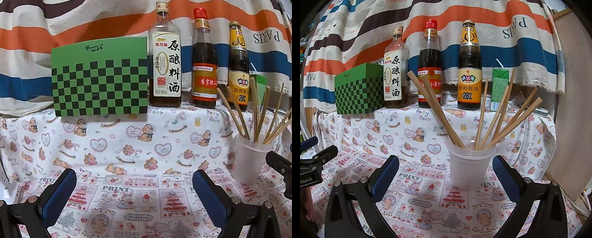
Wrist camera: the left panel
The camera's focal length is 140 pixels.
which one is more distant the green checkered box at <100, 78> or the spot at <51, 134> spot at <51, 134>
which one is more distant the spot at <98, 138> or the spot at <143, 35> spot at <143, 35>
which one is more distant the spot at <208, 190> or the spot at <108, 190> spot at <108, 190>
